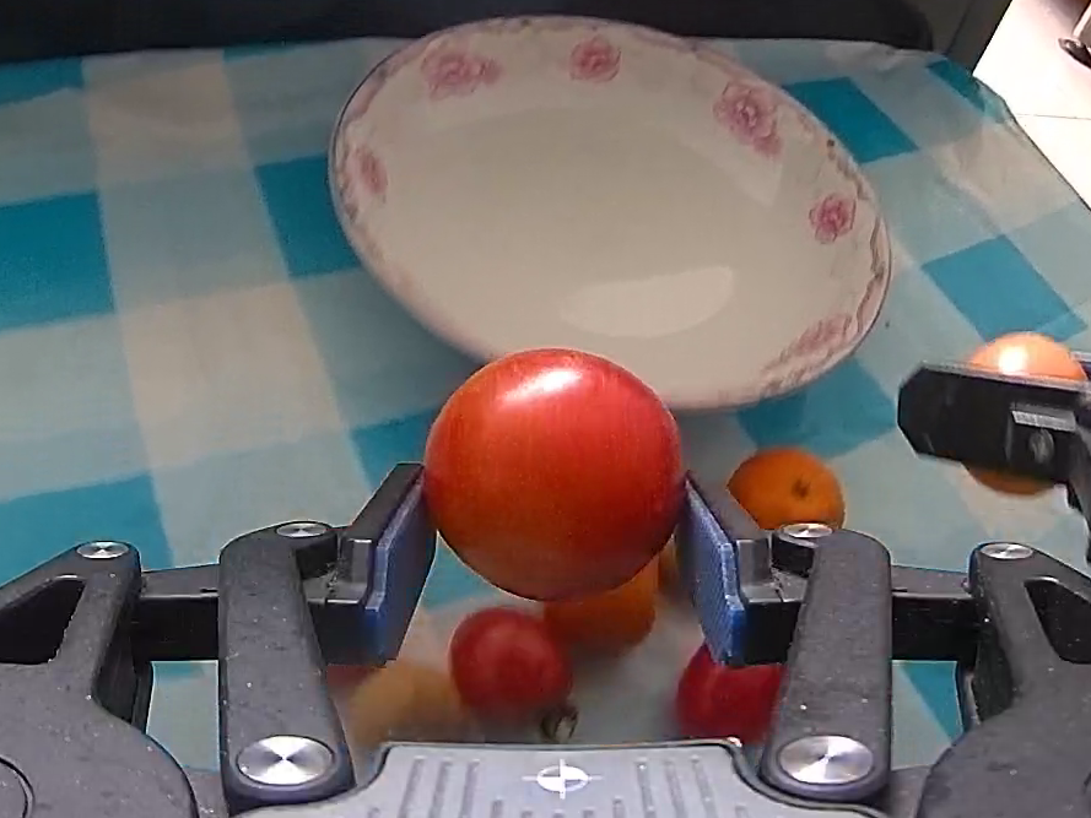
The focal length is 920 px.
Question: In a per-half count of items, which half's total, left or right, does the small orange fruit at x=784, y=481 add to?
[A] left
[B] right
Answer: [B] right

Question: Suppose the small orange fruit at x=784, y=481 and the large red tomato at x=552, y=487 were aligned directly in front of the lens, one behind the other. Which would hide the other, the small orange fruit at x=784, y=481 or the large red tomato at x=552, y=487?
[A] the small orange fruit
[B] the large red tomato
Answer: [B] the large red tomato

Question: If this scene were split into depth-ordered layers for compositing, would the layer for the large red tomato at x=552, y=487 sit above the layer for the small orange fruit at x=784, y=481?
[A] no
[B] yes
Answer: [B] yes

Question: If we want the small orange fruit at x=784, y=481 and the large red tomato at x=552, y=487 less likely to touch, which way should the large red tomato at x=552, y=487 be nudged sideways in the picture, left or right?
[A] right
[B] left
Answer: [B] left

